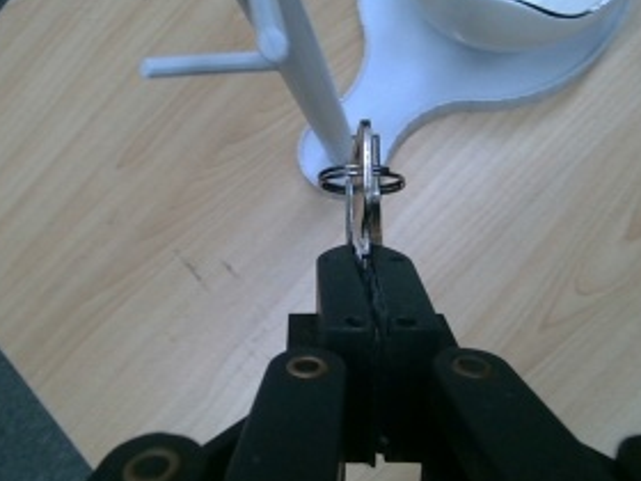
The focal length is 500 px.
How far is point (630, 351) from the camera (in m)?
0.282
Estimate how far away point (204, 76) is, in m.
0.361
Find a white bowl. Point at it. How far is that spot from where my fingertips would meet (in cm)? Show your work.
Where the fingertips would meet: at (354, 287), depth: about 11.2 cm
White bowl: at (500, 17), depth: about 24.3 cm
Forward = object depth - fingertip depth = 24.3 - 11.2 = 13.1 cm
Right of the fingertips: about 8.5 cm
Down from the fingertips: about -12.5 cm
Total distance = sqrt(forward^2 + right^2 + down^2) = sqrt(13.1^2 + 8.5^2 + (-12.5)^2) = 20.0 cm
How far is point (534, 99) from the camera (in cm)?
30.6
